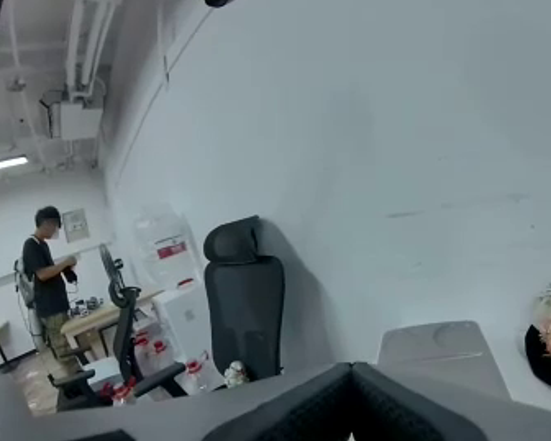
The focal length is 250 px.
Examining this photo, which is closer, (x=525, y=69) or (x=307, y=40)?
(x=525, y=69)

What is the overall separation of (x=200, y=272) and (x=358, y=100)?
1.385 m

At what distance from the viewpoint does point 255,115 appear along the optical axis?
0.916m

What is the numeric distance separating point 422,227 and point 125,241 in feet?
13.248

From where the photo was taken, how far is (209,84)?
1146mm

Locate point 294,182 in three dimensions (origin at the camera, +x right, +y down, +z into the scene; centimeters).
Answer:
(5.9, -12.4, 81.6)

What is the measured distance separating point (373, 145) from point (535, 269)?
0.482 metres

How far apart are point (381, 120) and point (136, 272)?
3868 mm

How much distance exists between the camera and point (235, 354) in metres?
0.990

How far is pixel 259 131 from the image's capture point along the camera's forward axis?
0.910m

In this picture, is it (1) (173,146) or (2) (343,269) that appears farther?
(1) (173,146)

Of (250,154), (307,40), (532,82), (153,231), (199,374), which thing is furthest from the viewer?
(153,231)

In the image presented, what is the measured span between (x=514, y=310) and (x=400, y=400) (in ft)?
1.864

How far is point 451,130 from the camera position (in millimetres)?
424

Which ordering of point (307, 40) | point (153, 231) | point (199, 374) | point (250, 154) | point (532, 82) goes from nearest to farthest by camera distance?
point (532, 82), point (307, 40), point (250, 154), point (199, 374), point (153, 231)

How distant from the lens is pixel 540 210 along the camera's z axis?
0.302 meters

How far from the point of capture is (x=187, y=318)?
150.1 cm

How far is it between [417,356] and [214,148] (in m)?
1.146

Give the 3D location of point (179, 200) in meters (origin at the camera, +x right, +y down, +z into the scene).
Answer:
(-0.613, -0.127, 1.623)

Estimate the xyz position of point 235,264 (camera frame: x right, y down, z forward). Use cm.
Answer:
(-16.4, 17.5, 101.1)

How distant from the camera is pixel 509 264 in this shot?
0.360 meters

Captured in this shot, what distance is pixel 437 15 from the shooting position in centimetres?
39.2

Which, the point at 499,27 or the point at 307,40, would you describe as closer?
the point at 499,27
